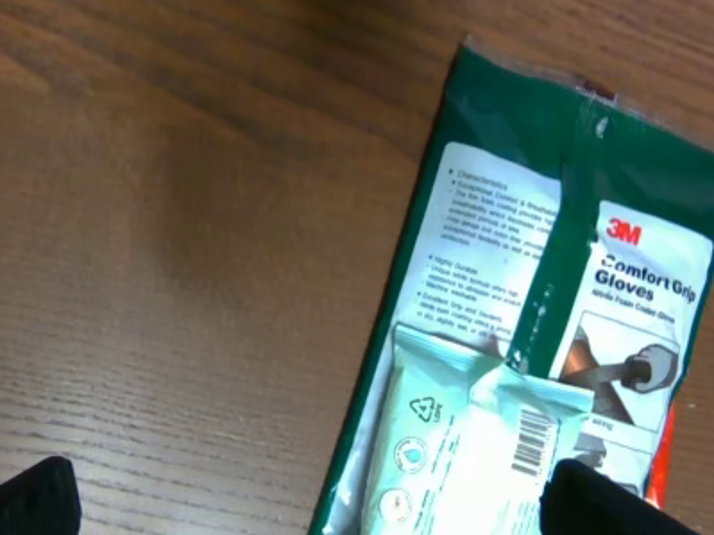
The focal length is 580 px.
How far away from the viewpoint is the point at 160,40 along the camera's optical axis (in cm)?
21.6

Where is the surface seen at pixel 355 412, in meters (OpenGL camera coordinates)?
(-0.001, -0.059, -0.234)

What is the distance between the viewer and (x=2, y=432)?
203 millimetres

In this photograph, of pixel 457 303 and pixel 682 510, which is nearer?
pixel 457 303

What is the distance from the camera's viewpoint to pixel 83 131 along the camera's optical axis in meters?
0.209

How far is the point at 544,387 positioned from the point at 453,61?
13.8cm

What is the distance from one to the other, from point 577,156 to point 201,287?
162 mm

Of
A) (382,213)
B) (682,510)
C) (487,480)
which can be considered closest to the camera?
(487,480)

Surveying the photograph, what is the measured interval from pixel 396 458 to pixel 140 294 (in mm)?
114

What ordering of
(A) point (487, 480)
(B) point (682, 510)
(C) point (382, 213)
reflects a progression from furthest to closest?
(B) point (682, 510)
(C) point (382, 213)
(A) point (487, 480)

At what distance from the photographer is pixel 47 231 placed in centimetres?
20.6

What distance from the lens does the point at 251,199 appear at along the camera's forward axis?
226 mm

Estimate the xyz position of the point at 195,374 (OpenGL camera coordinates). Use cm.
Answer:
(-6.3, -4.2, -22.1)

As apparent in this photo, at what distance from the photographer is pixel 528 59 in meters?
0.255

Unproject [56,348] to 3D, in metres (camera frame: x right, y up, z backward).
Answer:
(-0.113, -0.030, -0.208)

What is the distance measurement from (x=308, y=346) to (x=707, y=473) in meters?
0.202

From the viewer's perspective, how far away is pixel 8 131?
0.663 ft

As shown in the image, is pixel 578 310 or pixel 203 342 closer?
pixel 203 342

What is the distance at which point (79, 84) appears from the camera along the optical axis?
0.209 m

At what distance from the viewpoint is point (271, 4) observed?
22.7 centimetres

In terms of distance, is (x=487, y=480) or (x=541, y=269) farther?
(x=541, y=269)

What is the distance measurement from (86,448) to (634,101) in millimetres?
272

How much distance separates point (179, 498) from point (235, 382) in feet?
0.166
